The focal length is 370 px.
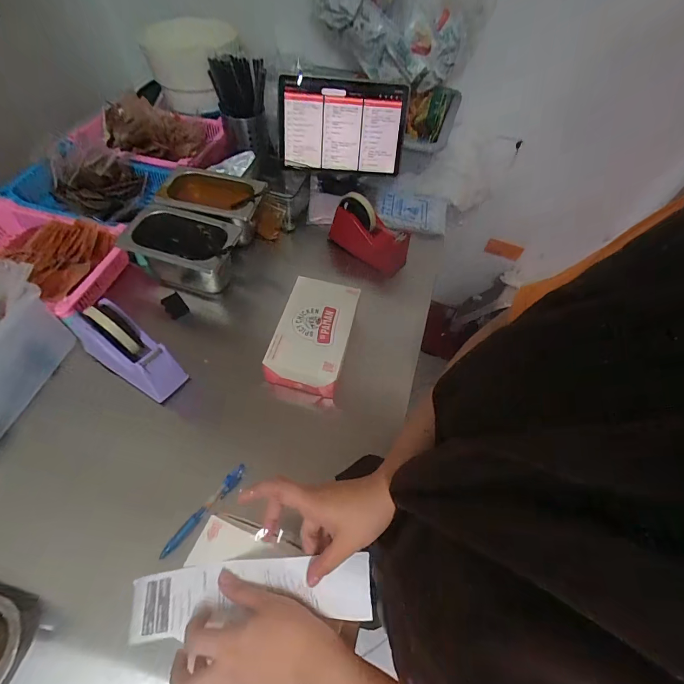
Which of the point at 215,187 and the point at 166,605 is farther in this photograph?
the point at 215,187

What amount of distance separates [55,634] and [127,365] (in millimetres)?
382

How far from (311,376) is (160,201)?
16.31 inches

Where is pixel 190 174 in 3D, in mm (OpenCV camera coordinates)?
(-276, -305, 677)

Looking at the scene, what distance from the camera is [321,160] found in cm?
78.2

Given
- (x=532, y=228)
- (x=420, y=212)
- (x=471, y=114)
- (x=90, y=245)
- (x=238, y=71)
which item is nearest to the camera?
(x=90, y=245)

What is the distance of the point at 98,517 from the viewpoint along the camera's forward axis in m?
0.595

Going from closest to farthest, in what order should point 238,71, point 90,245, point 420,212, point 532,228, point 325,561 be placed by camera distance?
point 325,561 → point 90,245 → point 238,71 → point 420,212 → point 532,228

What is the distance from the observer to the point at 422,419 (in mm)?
399

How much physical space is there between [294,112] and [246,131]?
12.5 centimetres

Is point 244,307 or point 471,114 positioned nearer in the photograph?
point 244,307

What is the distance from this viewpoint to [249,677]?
330mm

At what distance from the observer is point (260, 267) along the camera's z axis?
773mm

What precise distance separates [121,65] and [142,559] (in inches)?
44.01

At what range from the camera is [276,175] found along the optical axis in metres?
0.795

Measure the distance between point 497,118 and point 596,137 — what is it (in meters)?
0.334

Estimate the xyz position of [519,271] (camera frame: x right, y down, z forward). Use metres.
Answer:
(0.631, -0.251, 1.321)

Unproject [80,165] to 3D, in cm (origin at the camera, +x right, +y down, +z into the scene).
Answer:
(-50.5, -34.2, 72.0)

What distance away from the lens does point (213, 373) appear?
2.490ft

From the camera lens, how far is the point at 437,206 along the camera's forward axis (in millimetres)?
867

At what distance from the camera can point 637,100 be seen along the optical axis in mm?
1029

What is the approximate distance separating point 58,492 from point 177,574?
0.319 m

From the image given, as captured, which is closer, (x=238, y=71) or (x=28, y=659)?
(x=28, y=659)
